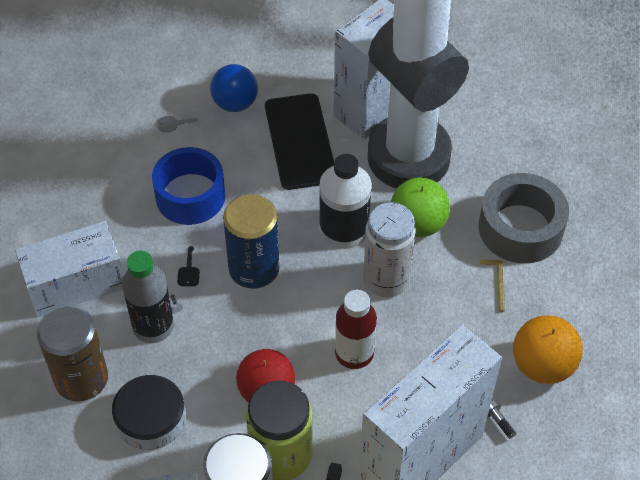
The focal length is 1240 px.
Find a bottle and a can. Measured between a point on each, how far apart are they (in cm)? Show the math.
Bottle: pixel (355, 330), depth: about 145.4 cm
Can: pixel (149, 412), depth: about 145.3 cm
Offset across the image: about 26.0 cm
Depth offset = 145.4 - 145.3 = 0.1 cm
Distance = sqrt(offset across the image^2 + depth offset^2) = sqrt(26.0^2 + 0.1^2) = 26.0 cm
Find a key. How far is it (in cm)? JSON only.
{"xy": [188, 272], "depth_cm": 160.3}
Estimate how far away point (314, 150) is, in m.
1.71
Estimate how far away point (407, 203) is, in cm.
158.9
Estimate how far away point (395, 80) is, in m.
1.53
